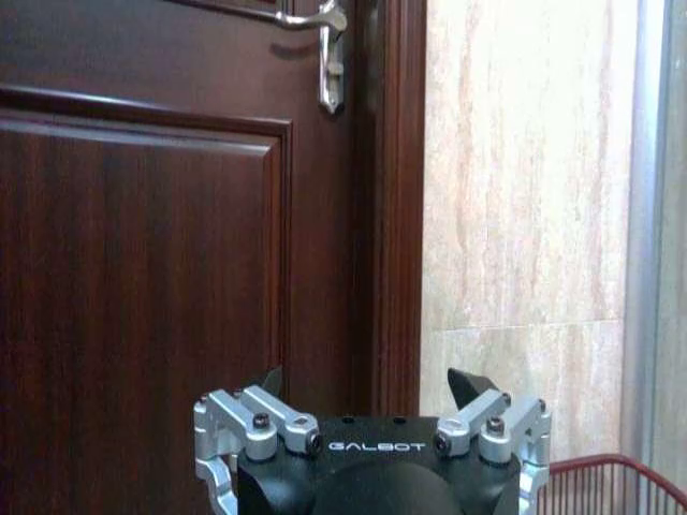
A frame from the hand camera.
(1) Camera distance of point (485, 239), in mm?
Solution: 603 mm.
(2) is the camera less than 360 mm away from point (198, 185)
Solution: no
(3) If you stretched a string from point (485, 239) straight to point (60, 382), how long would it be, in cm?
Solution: roughly 68.0 cm
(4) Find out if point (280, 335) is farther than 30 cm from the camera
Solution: yes
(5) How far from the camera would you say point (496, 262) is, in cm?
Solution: About 61.1 cm.
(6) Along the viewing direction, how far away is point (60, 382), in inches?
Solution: It's about 19.9 in away.
